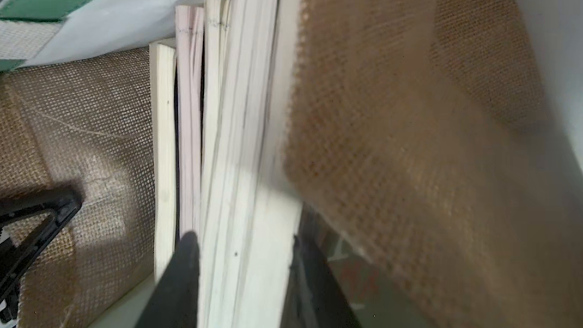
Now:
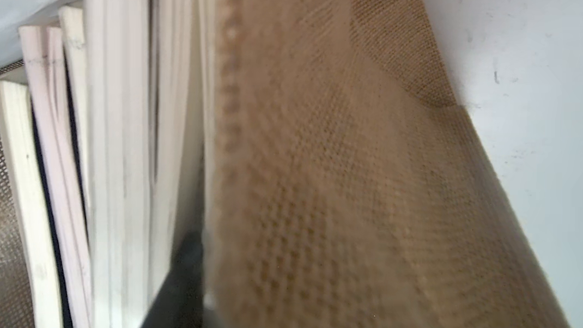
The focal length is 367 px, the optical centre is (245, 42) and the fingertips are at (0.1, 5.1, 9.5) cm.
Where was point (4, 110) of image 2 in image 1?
[156, 65]
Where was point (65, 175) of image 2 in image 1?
[192, 120]
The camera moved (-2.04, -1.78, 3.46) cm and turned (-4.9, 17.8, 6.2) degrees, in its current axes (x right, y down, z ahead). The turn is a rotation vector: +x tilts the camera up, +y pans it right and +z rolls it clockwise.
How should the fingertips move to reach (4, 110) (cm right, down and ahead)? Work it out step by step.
Match in image 1: (156, 65)
Lens distortion: small
With the camera's turn undone = (156, 65) rotated by (4.9, -17.8, -6.2) degrees = (23, 52)
Parallax in y = 52 − 110 = -58 px
Pixels from centre = 52 − 42 = 10 px
Depth = (focal length × move down − pixels from centre × move ahead) / parallax = (367 × (-1.78) − 10 × 3.46) / (-58) = (-653.26 − 34.6) / (-58) = -687.86 / (-58) = 11.9 cm
Right of the camera = (x − centre x) × depth / focal length = (4 − 245) × 11.9 / 367 = -7.8 cm
Down from the camera = (y − centre y) × depth / focal length = (110 − 42) × 11.9 / 367 = 2.2 cm
Offset = (right, down, depth) − fingertips = (-7.8, 2.2, 11.9) − (0.1, 5.1, 9.5) = (-7.9, -2.9, 2.4) cm
Would the fingertips close on that exact spot? no
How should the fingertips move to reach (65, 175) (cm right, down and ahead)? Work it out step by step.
Match in image 1: (192, 120)
Lens distortion: small
With the camera's turn undone = (192, 120) rotated by (4.9, -17.8, -6.2) degrees = (76, 106)
Parallax in y = 106 − 175 = -69 px
Pixels from centre = 106 − 42 = 64 px
Depth = (focal length × move down − pixels from centre × move ahead) / parallax = (367 × (-1.78) − 64 × 3.46) / (-69) = (-653.26 − 221.44) / (-69) = -874.7 / (-69) = 12.7 cm
Right of the camera ≈ -6.2 cm
Down from the camera ≈ 4.3 cm
Offset = (right, down, depth) − fingertips = (-6.2, 4.3, 12.7) − (0.1, 5.1, 9.5) = (-6.3, -0.8, 3.2) cm
Would the fingertips close on that exact spot? no
